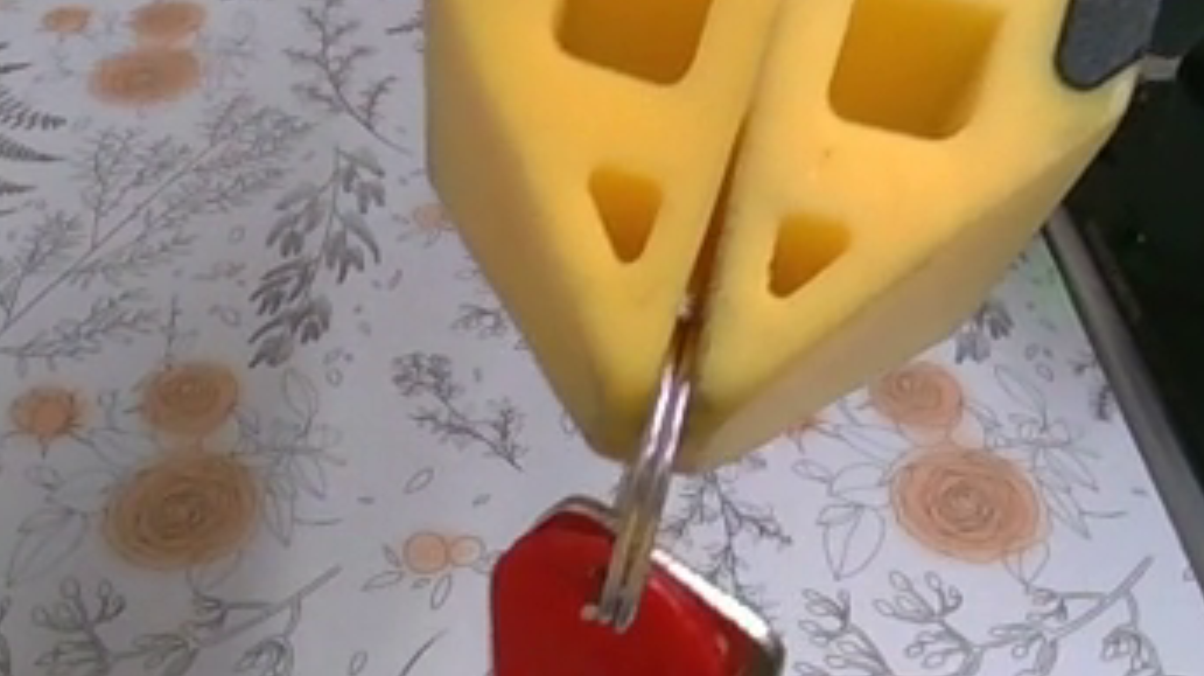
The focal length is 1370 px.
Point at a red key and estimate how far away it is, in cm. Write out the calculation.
Position in the image: (684, 674)
Opposite edges: (496, 651), (765, 661)
Apparent size = sqrt((765 - 496)^2 + (661 - 651)^2) = 269 px
Physical size: about 2.2 cm
Distance from the camera = focal length * physical size / apparent size = 1370 * 2.2 / 269 = 11.2 cm
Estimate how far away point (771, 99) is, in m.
0.092
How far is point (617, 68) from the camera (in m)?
0.102
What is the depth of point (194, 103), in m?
0.490
